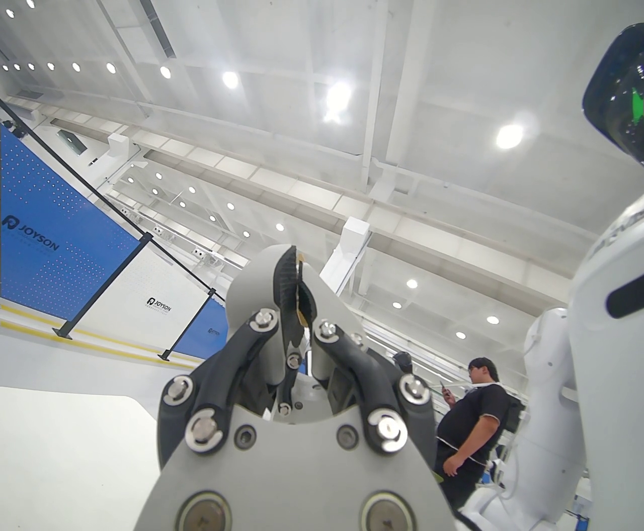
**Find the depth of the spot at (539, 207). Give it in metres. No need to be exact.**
I'd say 3.38 m.

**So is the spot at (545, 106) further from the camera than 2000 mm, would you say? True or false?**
True.

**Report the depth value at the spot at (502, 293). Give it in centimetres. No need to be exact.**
The depth is 435 cm.

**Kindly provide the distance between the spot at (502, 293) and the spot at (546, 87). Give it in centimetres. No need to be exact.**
approx 336 cm

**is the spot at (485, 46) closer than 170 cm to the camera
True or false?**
False.

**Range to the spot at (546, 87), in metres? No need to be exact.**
Roughly 2.29 m from the viewpoint.

